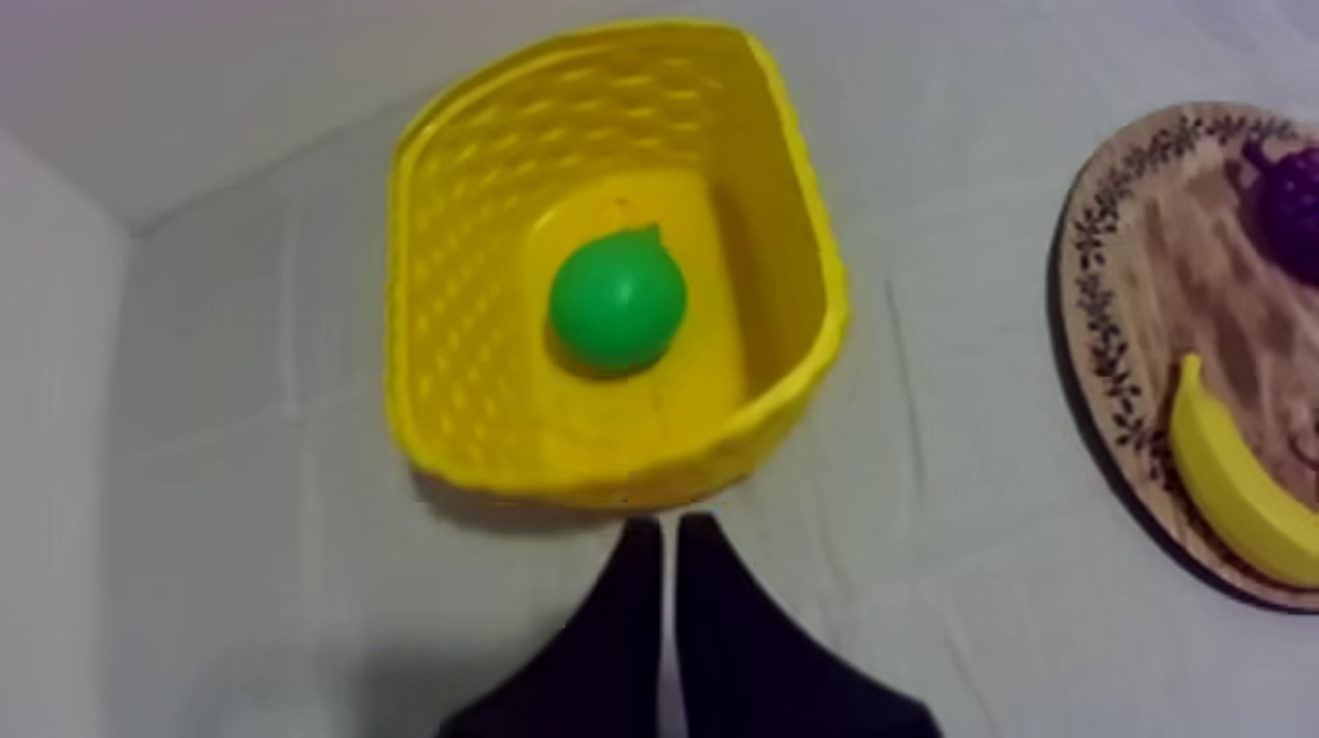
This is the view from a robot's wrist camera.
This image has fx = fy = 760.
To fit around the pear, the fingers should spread 74 mm.
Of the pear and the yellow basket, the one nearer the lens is the yellow basket.
